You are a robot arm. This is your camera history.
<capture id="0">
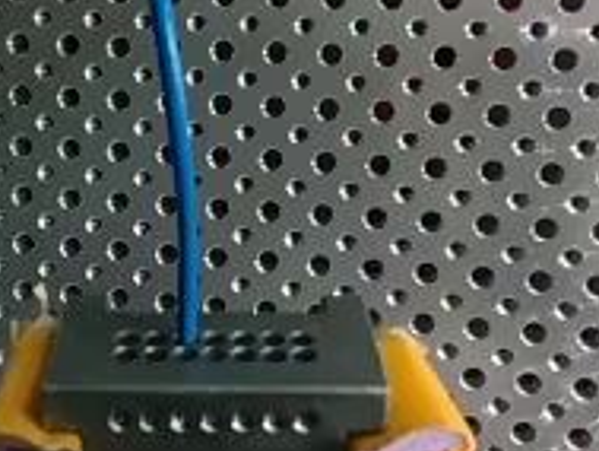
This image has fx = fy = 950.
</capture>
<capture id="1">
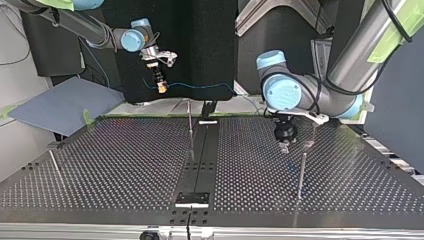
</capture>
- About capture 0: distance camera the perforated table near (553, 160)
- Approx. 0.353 m
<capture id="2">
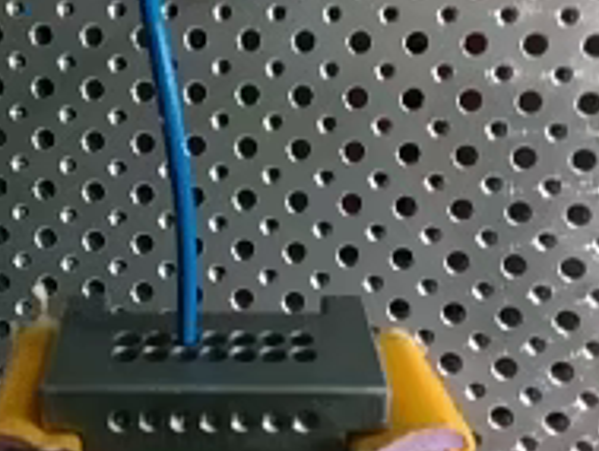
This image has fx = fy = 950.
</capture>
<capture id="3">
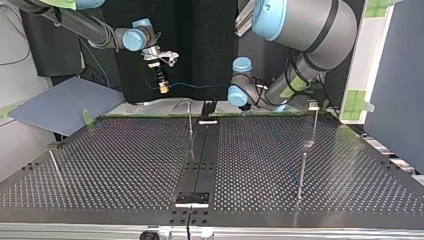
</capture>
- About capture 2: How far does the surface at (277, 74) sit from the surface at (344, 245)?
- Approx. 0.069 m
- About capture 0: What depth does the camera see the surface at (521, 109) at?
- Approx. 0.349 m
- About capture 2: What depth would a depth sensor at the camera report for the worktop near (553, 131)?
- Approx. 0.355 m
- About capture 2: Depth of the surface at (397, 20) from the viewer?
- Approx. 0.347 m
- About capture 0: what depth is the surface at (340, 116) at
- Approx. 0.355 m
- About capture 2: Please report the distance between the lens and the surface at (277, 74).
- Approx. 0.358 m
